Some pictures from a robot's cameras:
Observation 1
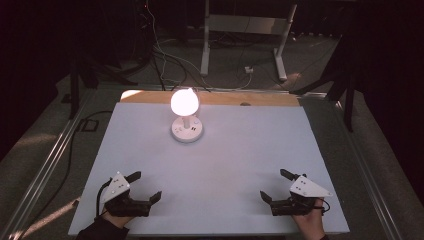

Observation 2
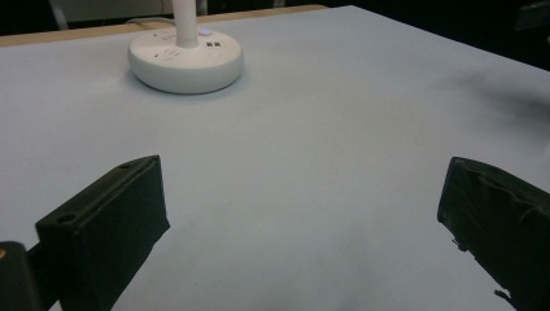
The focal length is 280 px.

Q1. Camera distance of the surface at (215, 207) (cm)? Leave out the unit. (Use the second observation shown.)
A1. 18.3

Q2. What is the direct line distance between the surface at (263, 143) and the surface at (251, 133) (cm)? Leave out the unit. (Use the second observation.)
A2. 1.5

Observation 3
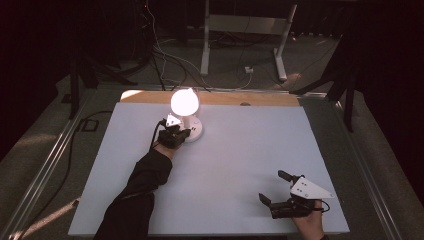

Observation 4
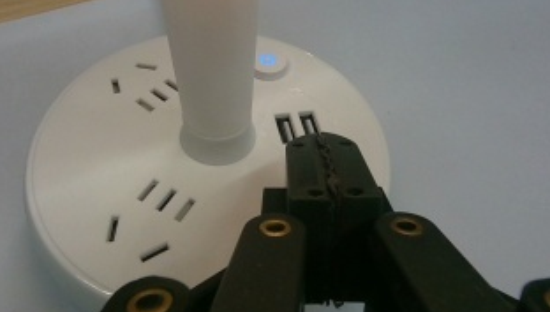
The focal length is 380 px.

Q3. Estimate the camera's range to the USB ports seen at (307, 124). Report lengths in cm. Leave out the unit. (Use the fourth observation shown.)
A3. 13.3

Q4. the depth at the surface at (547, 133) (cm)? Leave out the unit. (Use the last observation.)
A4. 18.2

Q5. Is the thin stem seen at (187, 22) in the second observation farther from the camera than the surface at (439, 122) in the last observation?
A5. Yes.

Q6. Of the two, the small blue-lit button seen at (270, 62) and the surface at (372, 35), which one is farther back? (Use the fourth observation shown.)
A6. surface at (372, 35)

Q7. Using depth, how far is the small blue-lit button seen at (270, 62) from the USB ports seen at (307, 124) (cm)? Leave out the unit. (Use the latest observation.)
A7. 3.1

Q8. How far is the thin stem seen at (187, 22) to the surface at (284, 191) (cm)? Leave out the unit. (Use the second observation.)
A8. 19.8

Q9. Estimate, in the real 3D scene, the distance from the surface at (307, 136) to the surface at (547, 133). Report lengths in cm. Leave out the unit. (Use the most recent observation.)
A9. 13.6

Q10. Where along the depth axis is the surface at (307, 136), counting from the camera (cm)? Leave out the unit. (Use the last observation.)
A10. 12.2

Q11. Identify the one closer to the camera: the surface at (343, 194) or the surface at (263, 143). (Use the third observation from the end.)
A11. surface at (343, 194)

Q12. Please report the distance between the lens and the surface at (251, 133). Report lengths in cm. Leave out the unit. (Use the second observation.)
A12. 24.5

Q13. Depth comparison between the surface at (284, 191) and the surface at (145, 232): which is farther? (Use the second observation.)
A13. surface at (284, 191)

